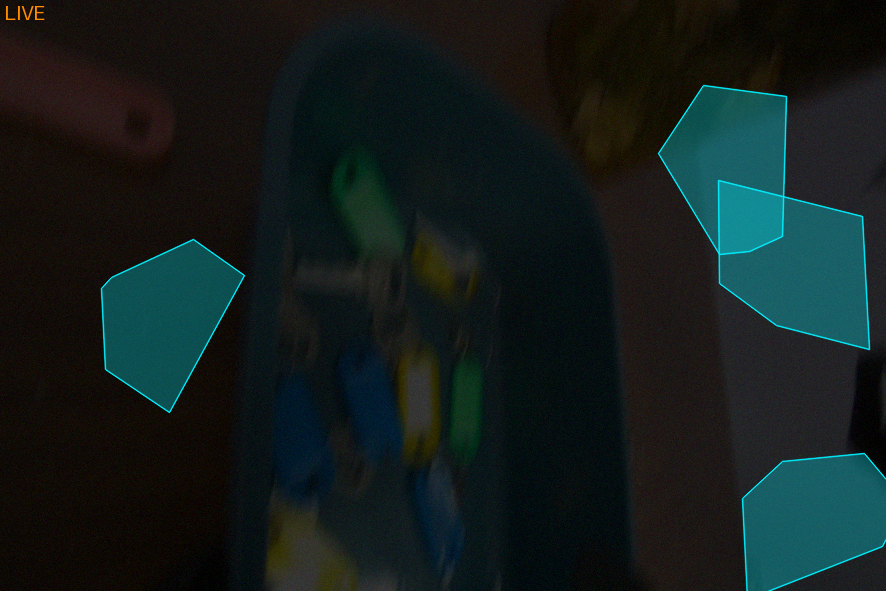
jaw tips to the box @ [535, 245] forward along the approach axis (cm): 12.7
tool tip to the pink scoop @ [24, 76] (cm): 15.6
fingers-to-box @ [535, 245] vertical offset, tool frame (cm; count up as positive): 4.5
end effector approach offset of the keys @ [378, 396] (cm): 6.7
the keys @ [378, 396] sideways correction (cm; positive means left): 0.6
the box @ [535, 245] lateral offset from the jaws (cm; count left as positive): -7.4
